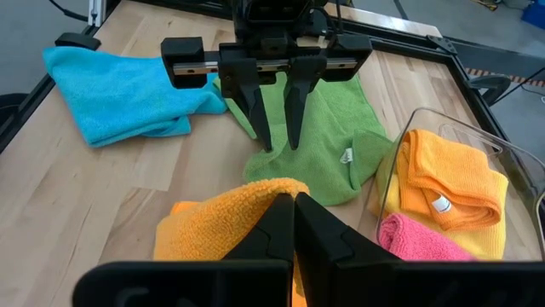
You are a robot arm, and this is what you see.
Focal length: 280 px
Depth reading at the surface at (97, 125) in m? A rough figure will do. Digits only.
0.33

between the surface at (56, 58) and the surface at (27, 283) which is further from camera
surface at (56, 58)

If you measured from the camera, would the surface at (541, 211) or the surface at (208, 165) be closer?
surface at (208, 165)

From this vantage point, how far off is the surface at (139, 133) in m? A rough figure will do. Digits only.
0.35

